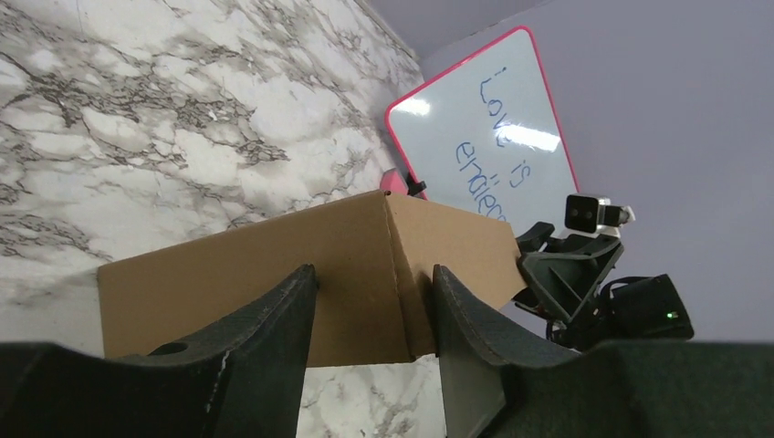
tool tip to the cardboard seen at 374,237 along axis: 1.0 cm.
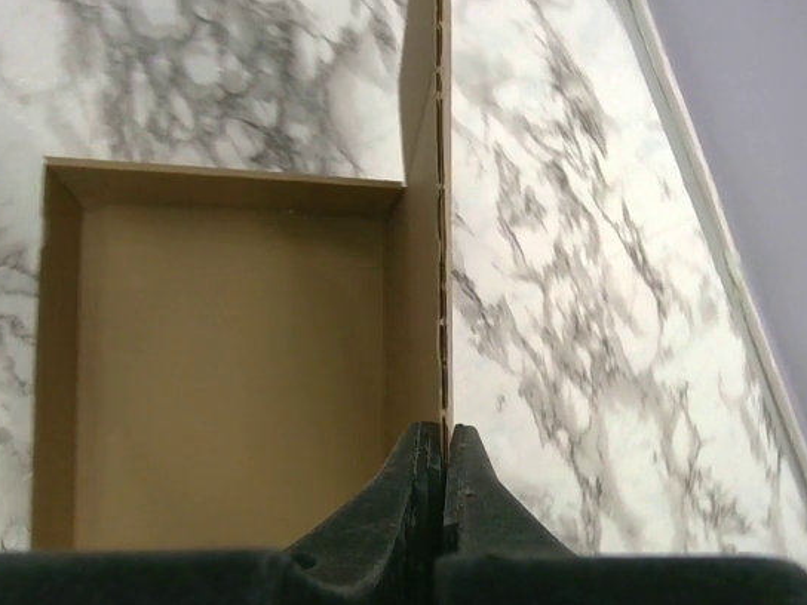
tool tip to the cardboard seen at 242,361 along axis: 16.8 cm.
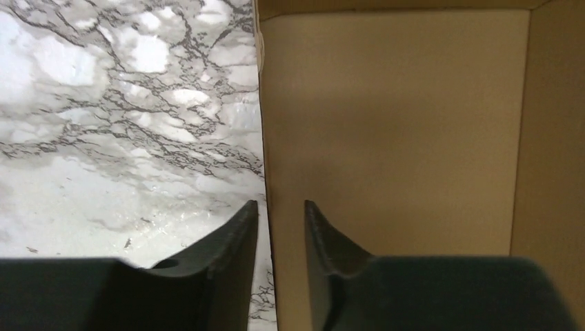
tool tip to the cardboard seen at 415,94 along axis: 8.0 cm.
